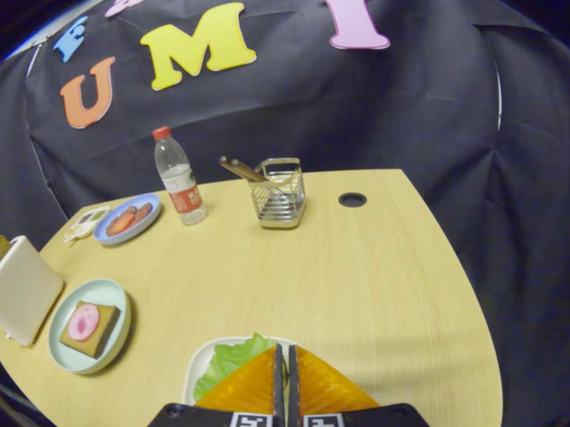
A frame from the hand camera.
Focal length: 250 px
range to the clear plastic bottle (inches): 16.1
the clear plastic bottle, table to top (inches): 8.8
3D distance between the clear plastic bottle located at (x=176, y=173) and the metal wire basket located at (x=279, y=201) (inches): 8.3
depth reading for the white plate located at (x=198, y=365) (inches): 9.1
